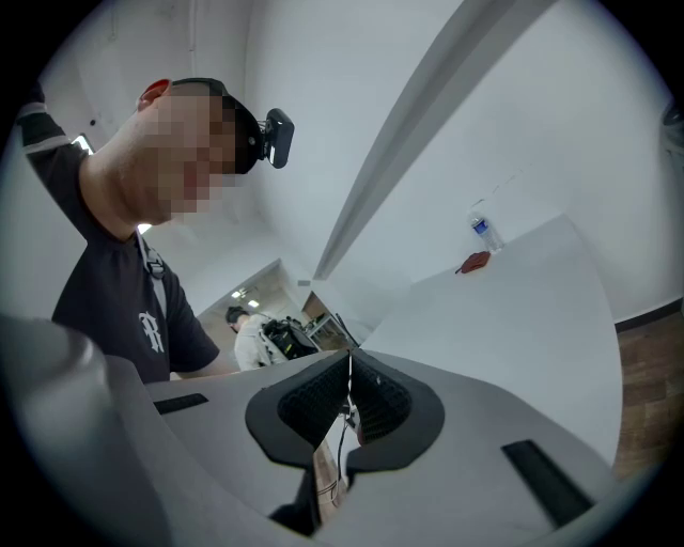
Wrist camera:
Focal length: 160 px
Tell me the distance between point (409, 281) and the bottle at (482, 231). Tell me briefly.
Looks like 2.0 feet.

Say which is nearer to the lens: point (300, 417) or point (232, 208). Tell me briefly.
The nearer one is point (300, 417).

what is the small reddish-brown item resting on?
It is resting on the white table, near the clear bottle.

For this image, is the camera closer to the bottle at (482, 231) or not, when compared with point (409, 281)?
yes

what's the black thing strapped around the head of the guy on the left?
a headband with a camera-like device

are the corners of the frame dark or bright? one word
Dark

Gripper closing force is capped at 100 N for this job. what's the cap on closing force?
100 N

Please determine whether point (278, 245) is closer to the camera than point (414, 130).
no

